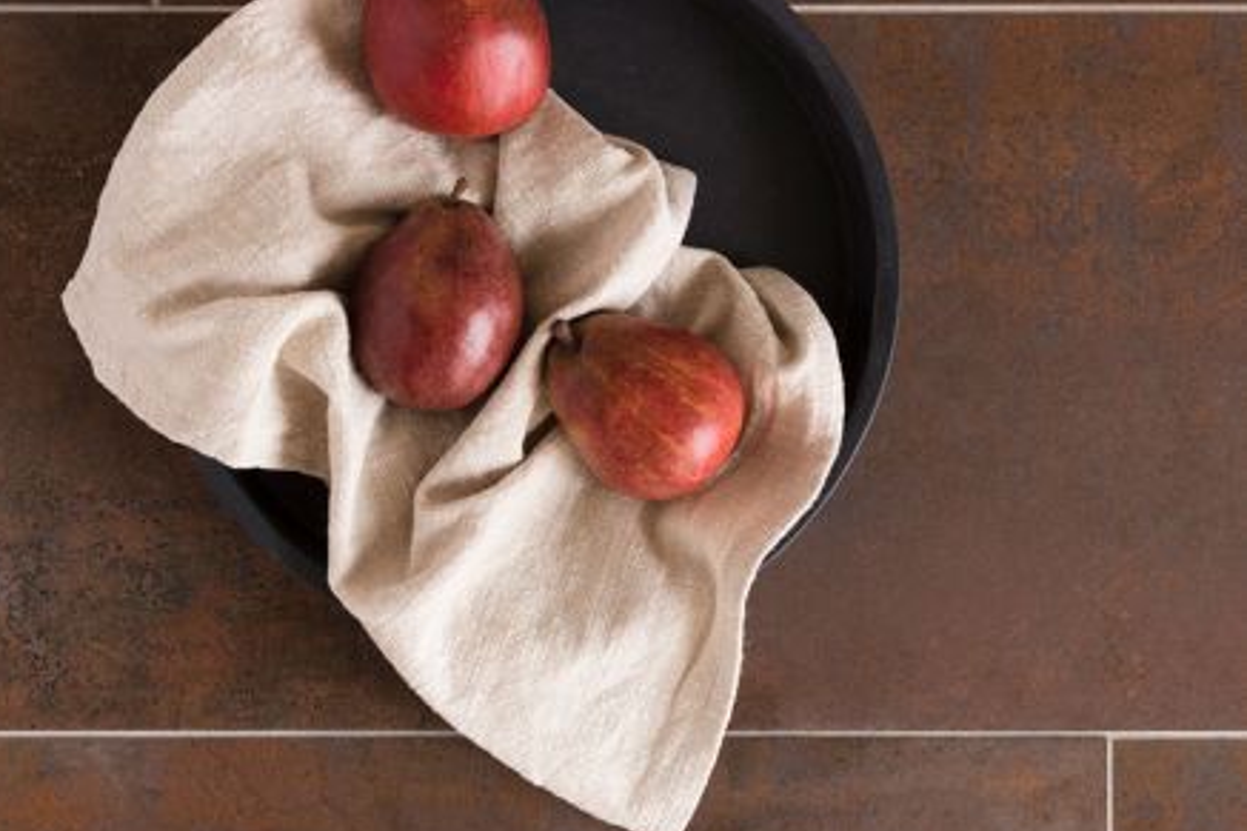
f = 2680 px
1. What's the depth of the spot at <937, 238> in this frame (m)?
1.082 meters
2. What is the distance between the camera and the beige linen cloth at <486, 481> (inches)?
39.5 inches
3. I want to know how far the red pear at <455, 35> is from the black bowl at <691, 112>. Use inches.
4.8 inches
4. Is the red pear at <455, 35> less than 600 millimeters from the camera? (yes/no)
no
